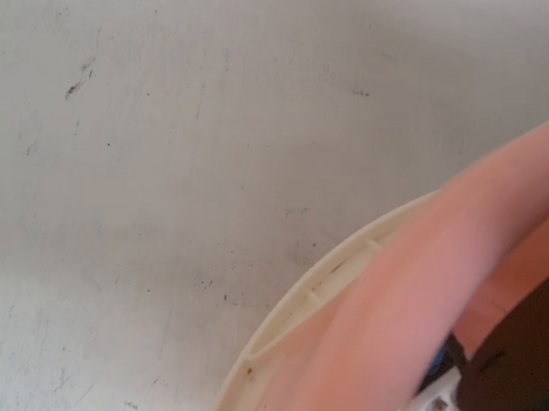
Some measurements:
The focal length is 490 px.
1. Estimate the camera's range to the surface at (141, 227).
Approx. 25.3 cm
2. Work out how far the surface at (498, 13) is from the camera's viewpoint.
Approx. 34.1 cm
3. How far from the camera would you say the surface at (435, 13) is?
Approx. 32.9 cm
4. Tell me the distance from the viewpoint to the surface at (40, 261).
Approx. 23.9 cm
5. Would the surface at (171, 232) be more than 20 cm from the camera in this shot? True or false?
True
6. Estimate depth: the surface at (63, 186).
Approx. 25.0 cm
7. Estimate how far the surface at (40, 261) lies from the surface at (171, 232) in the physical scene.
Approx. 6.3 cm
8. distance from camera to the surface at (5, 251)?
Approx. 23.7 cm
